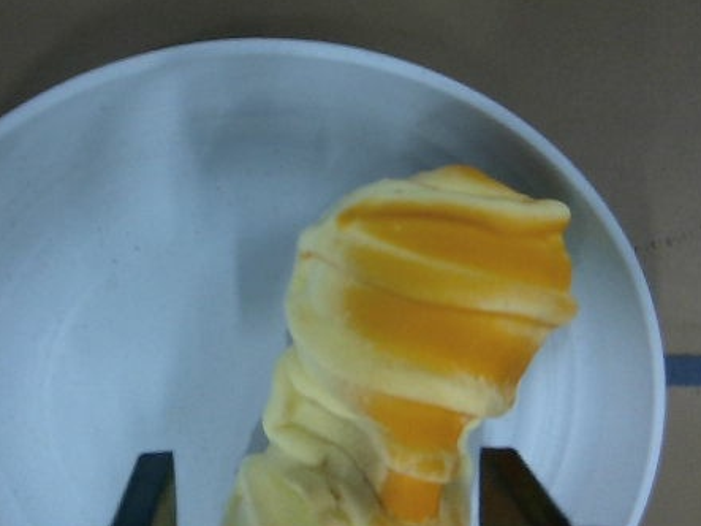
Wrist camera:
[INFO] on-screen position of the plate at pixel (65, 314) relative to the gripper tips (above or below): Above.
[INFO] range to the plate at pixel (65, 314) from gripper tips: 7.9 centimeters.
